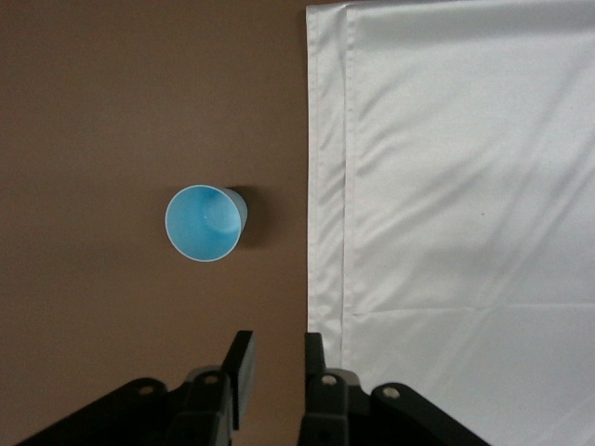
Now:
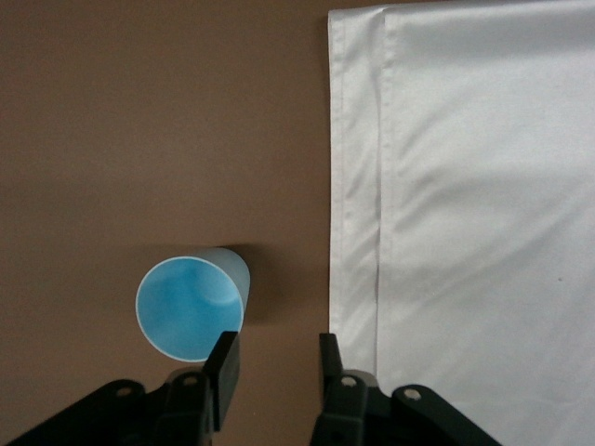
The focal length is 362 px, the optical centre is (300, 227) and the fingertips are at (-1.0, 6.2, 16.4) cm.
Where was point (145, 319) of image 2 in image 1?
[172, 230]
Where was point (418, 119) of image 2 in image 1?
[374, 89]
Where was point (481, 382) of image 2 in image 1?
[422, 293]
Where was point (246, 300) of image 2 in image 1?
[243, 229]
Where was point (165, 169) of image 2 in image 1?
[183, 128]
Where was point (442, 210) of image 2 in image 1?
[393, 159]
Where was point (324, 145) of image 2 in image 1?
[304, 109]
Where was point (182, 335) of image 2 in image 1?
[197, 246]
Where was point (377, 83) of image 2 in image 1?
[343, 61]
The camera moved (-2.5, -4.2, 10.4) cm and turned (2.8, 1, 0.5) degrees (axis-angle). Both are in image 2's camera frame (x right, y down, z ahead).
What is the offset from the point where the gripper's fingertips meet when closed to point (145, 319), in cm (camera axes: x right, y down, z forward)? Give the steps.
Same point in image 1: (172, 230)
Lens distortion: small
With the camera's turn undone = (172, 230) rotated by (-2.8, -1, -0.5) degrees = (165, 249)
Shift in y = 249 - 319 = -70 px
Pixels from centre = 249 - 227 = 22 px
Depth = (focal length × move down - pixels from centre × move ahead) / shift = (362 × (-4.2) - 22 × 10.4) / (-70) = (-1520.4 - 228.8) / (-70) = -1749.2 / (-70) = 25.0 cm
Right of the camera = (x - centre x) × depth / focal length = (145 - 300) × 25.0 / 362 = -10.7 cm
Down from the camera = (y - centre y) × depth / focal length = (319 - 227) × 25.0 / 362 = 6.4 cm
From the fingertips = (right, down, depth) - fingertips = (-10.7, 6.4, 25.0) - (-1.0, 6.2, 16.4) = (-9.7, 0.2, 8.6) cm
Between the fingers? no
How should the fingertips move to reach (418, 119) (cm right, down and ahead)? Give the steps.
Same point in image 1: (374, 89)
Lens distortion: small
With the camera's turn undone = (374, 89) rotated by (-2.8, -1, -0.5) degrees = (365, 109)
Shift in x = 365 - 418 = -53 px
Pixels from centre = 365 - 300 = 65 px
Depth = (focal length × move right - pixels from centre × move ahead) / shift = (362 × (-2.5) - 65 × 10.4) / (-53) = (-905 - 676) / (-53) = -1581 / (-53) = 29.8 cm
Right of the camera = (x - centre x) × depth / focal length = (418 - 300) × 29.8 / 362 = 9.7 cm
Down from the camera = (y - centre y) × depth / focal length = (119 - 227) × 29.8 / 362 = -8.9 cm
From the fingertips = (right, down, depth) - fingertips = (9.7, -8.9, 29.8) - (-1.0, 6.2, 16.4) = (10.7, -15.1, 13.4) cm
Between the fingers? no
